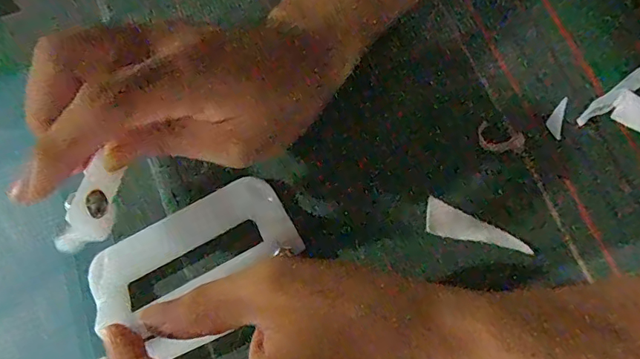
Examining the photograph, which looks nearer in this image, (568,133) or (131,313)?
(131,313)

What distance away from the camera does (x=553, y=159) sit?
28.8 cm

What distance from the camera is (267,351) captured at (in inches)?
7.41

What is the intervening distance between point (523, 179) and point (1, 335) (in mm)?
326

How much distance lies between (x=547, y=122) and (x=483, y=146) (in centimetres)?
4.2

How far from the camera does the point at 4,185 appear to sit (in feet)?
0.969

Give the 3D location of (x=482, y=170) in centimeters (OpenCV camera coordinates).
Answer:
(10.1, -0.6, 28.9)

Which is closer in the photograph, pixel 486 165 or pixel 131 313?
pixel 131 313

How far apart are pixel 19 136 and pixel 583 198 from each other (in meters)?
0.351

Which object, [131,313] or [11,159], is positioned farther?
[11,159]

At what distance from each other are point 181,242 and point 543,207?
0.718ft

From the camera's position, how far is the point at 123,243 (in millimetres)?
274

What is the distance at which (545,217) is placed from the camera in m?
0.280

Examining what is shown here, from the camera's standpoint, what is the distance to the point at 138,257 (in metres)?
0.274

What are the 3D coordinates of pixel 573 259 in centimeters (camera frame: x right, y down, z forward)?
(14.7, 4.7, 27.1)

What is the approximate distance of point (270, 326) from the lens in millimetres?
193

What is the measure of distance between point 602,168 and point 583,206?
28mm

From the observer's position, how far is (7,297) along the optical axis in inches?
10.98

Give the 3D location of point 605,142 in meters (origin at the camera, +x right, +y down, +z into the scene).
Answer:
(0.178, -0.023, 0.290)

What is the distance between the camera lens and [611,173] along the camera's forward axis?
0.940ft

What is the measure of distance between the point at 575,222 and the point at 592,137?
2.20 inches
